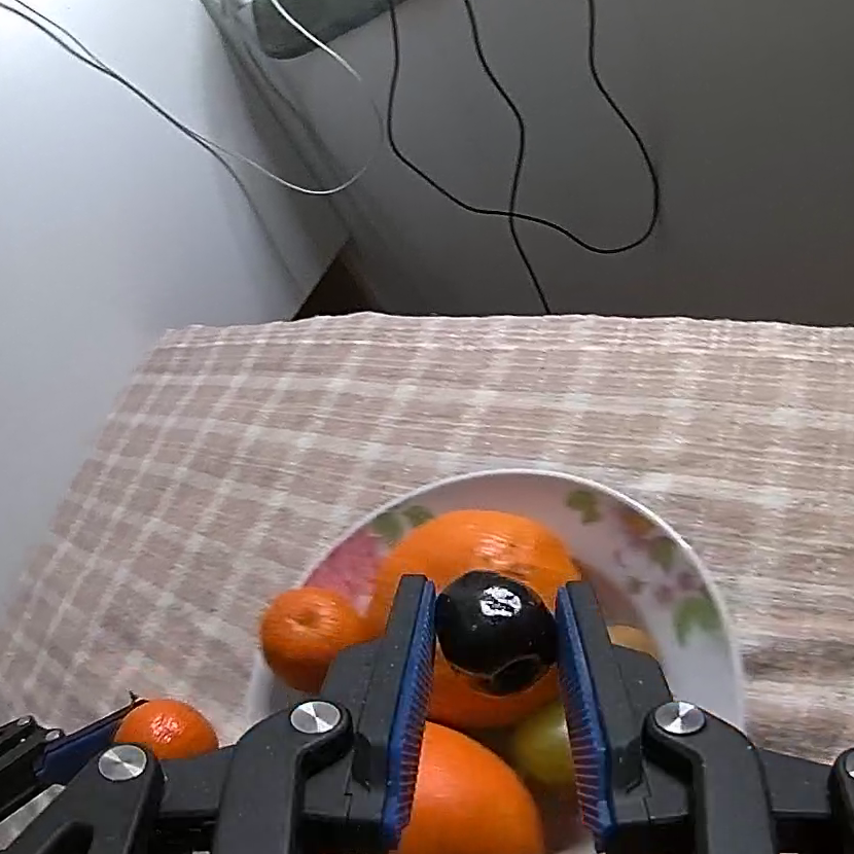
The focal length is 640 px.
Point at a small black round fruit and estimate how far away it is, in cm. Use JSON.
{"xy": [494, 632], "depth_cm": 11.4}
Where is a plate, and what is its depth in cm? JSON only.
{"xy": [701, 610], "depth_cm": 18.2}
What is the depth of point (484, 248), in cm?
65.6
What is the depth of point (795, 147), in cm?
44.3
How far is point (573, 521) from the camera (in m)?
0.22
